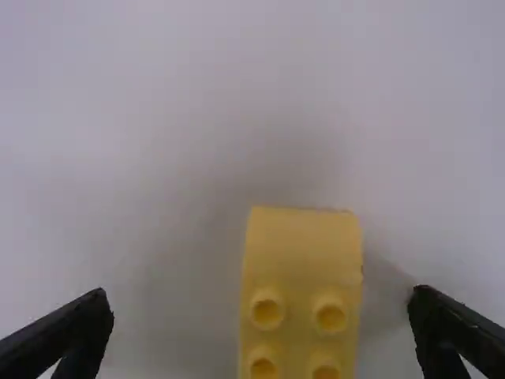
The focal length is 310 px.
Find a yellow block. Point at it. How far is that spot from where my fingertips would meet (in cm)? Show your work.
Where the fingertips would meet: pixel (260, 304), depth ≈ 9.5 cm
Yellow block: pixel (302, 278), depth ≈ 7.4 cm
Ahead = object depth - fingertip depth = 7.4 - 9.5 = -2.1 cm
Right of the fingertips ≈ 1.0 cm
Down from the fingertips ≈ -1.4 cm
Distance = √(ahead² + right² + down²) = √((-2.1)² + 1.0² + (-1.4)²) = 2.7 cm
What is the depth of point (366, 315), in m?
0.10
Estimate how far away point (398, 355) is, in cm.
10.1
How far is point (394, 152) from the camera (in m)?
0.09
